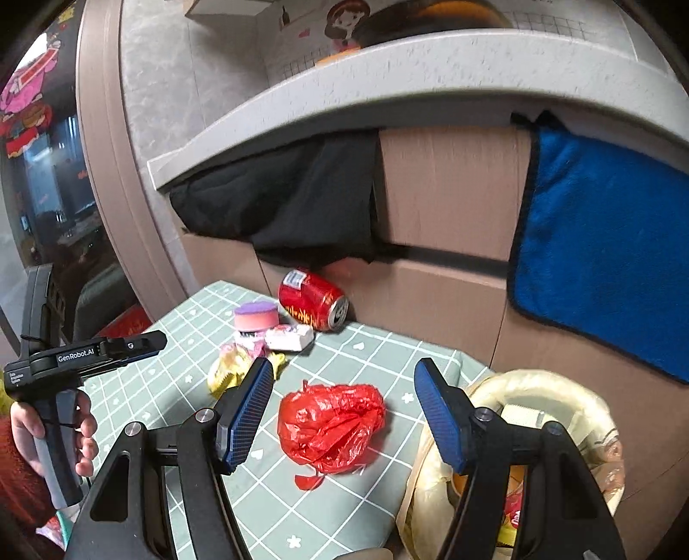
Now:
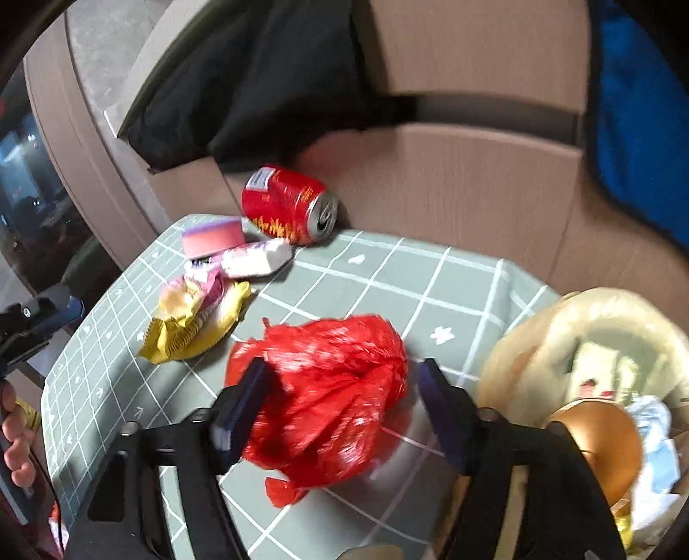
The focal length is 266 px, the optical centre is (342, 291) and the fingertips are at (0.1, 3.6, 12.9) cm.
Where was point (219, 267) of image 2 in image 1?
[263, 341]
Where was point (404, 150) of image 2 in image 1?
[396, 277]
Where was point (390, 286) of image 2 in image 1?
[379, 366]
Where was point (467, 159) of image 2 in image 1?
[436, 285]
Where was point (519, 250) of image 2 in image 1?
[468, 345]
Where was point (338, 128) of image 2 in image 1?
[354, 256]
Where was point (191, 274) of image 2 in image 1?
[240, 342]
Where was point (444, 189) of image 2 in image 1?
[420, 303]
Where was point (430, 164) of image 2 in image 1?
[412, 288]
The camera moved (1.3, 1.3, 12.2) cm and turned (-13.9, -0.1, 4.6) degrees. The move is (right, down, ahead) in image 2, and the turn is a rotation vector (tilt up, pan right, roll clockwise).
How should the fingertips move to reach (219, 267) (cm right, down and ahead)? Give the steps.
Same point in image 1: (263, 341)
Lens distortion: too large to triangulate
Depth by eye ≈ 23.6 cm
Right of the camera ≈ -11.9 cm
Down from the camera ≈ -2.4 cm
From the fingertips = (right, down, depth) - fingertips = (-11.9, -2.4, 23.6) - (0.1, 3.6, 12.9) = (-12.0, -6.0, 10.7) cm
Between the fingers? no
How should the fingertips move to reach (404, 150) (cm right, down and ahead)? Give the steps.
Same point in image 1: (396, 277)
Lens distortion: too large to triangulate
Depth by eye ≈ 18.4 cm
Right of the camera ≈ 4.8 cm
Down from the camera ≈ -11.1 cm
From the fingertips = (right, down, depth) - fingertips = (4.8, -11.1, 18.4) - (0.1, 3.6, 12.9) = (4.7, -14.7, 5.5) cm
Between the fingers? no
